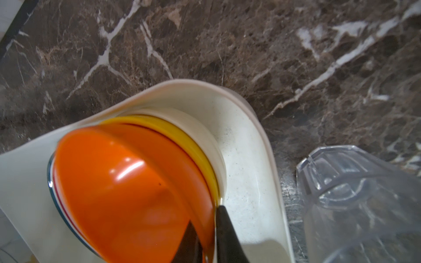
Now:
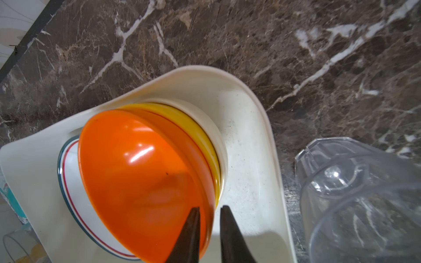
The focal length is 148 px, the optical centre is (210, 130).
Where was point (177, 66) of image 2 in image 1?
[167, 69]
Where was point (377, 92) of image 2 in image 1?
[387, 97]
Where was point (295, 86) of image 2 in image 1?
[297, 91]
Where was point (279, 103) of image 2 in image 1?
[279, 109]
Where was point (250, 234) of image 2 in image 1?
[250, 242]
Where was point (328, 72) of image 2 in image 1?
[333, 76]
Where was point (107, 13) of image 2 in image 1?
[89, 11]
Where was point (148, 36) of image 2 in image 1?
[134, 37]
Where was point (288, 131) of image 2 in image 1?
[289, 139]
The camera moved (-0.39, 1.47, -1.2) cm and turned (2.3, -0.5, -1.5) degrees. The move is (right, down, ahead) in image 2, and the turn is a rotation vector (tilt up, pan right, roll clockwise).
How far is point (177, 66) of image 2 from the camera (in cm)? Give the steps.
Same point in image 1: (167, 69)
Lens distortion: small
With the camera's turn undone = (167, 69) rotated by (-2.3, 0.5, 1.5) degrees = (171, 75)
Parallax in y = 75 − 66 = 9 px, too small to triangulate
Estimated depth ≈ 17.4 cm
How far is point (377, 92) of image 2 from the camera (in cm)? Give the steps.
Same point in image 1: (387, 97)
Lens distortion: small
With the camera's turn undone = (387, 97) rotated by (-2.3, 0.5, 1.5) degrees = (390, 108)
Parallax in y = 108 − 92 = 16 px
Pixels from centre = 108 − 130 = -22 px
Depth = (focal length × move down − pixels from centre × move ahead) ÷ parallax = (148 × 1.47 − (-22) × (-1.2)) ÷ 16 = (217.56 − 26.4) ÷ 16 = 191.16 ÷ 16 = 11.9 cm
